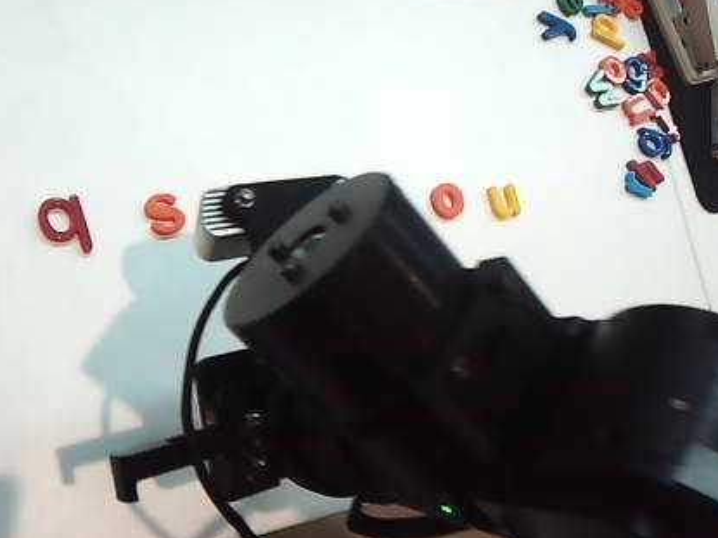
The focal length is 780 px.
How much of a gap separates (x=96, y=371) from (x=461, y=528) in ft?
0.821

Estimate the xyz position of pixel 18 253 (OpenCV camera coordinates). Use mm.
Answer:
(-177, -8, 412)

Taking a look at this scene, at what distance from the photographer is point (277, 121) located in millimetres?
499

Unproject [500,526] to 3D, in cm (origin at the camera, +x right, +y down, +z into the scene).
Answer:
(3.8, 6.8, 20.6)

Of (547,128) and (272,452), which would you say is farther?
(547,128)

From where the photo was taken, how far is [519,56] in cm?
60.4

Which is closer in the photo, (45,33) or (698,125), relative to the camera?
(45,33)

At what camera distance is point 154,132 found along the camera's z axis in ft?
1.514

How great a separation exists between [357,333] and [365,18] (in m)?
0.406

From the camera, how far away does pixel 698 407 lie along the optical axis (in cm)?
17.3

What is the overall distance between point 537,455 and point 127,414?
275 mm

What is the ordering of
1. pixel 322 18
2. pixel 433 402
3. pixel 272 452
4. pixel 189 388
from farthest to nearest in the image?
pixel 322 18, pixel 189 388, pixel 272 452, pixel 433 402

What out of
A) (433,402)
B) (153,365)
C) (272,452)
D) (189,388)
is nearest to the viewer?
(433,402)

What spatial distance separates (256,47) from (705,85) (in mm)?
405

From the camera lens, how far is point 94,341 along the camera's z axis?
1.364 feet

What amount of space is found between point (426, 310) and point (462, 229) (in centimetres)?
34.8

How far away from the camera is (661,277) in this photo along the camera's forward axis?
0.607 meters

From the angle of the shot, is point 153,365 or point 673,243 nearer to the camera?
point 153,365

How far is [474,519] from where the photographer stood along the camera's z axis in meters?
0.214

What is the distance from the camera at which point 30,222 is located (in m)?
0.419

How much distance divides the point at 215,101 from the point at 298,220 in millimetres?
274

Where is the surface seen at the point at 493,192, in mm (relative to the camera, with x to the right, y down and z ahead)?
(95, -54, 554)

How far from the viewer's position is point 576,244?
579 millimetres
